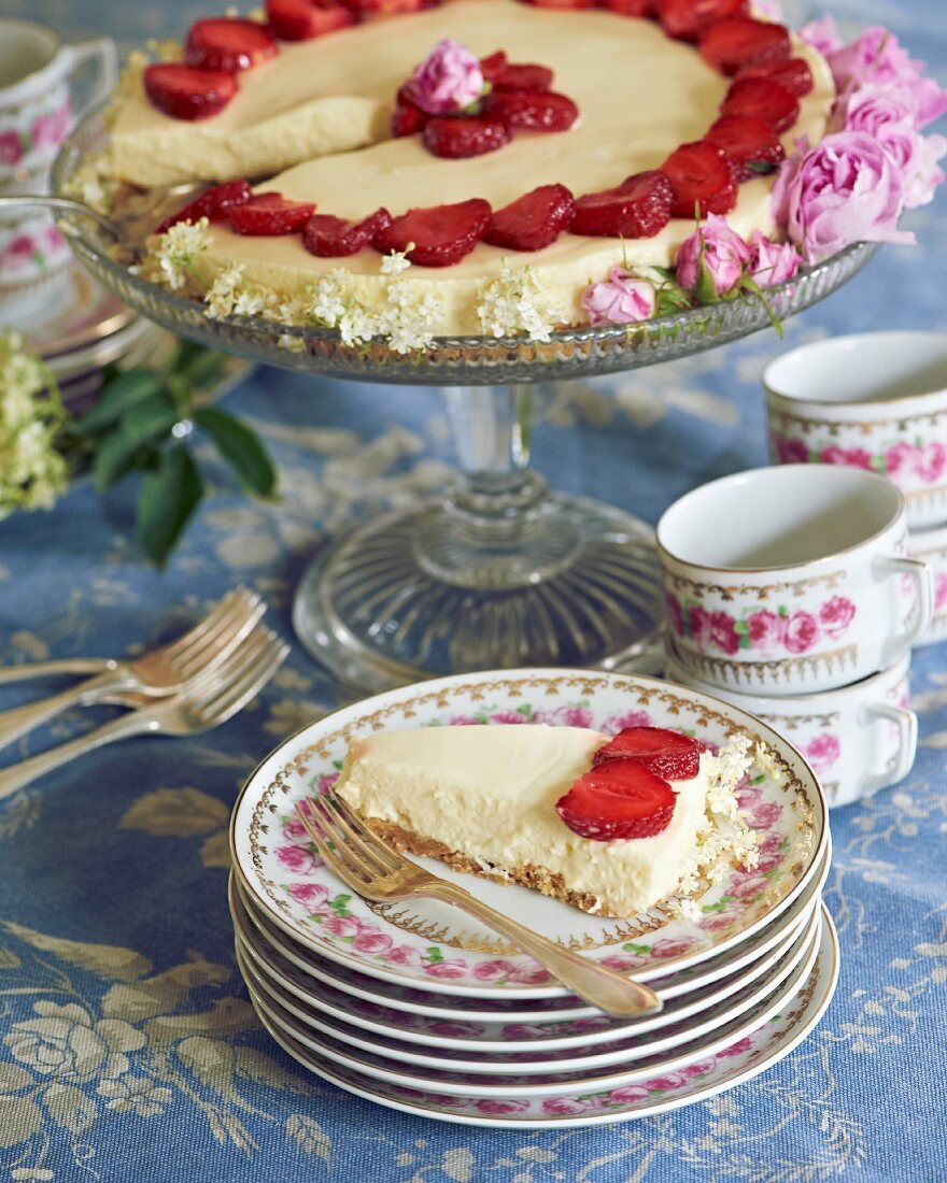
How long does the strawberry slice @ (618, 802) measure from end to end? 35mm.
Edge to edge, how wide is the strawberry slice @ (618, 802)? 23mm.
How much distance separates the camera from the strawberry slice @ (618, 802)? 644mm.
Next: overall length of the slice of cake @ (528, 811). 110mm.
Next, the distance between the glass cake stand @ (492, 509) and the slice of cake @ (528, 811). 301mm.
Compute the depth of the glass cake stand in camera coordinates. 943mm.
